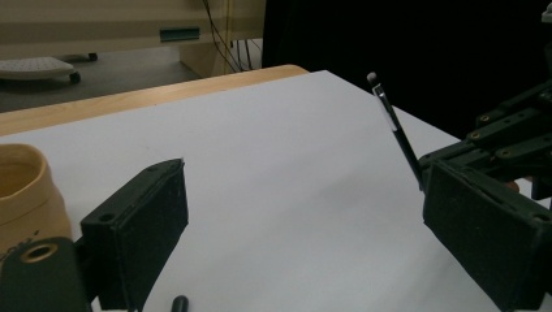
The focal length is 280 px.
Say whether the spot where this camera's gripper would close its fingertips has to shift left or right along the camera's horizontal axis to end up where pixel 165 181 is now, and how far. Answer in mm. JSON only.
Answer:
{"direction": "left", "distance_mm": 41}

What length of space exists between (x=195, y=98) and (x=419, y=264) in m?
0.39

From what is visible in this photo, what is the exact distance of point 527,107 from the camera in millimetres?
198

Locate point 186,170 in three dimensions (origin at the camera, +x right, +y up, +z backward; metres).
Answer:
(-0.104, -0.017, -0.329)

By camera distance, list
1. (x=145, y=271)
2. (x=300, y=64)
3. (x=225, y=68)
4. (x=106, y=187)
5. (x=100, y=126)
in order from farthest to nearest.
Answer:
(x=225, y=68)
(x=300, y=64)
(x=100, y=126)
(x=106, y=187)
(x=145, y=271)

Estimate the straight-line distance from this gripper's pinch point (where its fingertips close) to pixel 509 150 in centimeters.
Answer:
14.7

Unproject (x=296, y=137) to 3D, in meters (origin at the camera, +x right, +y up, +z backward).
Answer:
(0.029, 0.029, -0.419)

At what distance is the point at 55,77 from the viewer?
1635 mm

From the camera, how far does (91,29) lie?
3.944 ft

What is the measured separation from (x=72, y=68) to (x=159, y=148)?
64.33 inches

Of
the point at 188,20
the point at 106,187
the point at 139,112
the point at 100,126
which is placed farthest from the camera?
the point at 188,20

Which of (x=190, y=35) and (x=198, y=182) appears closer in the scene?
(x=198, y=182)

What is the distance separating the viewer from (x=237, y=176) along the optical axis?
0.34 m

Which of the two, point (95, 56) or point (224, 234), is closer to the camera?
point (224, 234)

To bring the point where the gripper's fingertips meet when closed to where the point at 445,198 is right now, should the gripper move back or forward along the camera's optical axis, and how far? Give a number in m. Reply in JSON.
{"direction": "back", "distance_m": 0.028}

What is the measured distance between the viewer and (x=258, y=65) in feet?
6.69

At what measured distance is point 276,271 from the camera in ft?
0.81

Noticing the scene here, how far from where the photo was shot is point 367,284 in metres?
0.25

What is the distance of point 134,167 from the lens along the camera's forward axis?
1.053 feet

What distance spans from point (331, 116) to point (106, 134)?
34.0cm

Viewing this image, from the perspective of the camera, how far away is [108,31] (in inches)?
49.12

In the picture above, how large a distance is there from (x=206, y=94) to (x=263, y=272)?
1.092ft

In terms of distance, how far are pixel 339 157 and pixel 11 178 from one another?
0.34 m

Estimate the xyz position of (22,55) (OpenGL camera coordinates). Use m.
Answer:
(-1.002, 0.400, -1.109)

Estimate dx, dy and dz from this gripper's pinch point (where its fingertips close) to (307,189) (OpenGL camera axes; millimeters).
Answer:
(27, -31, -220)

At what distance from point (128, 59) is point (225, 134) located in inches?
78.44

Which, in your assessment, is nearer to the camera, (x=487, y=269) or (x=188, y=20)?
(x=487, y=269)
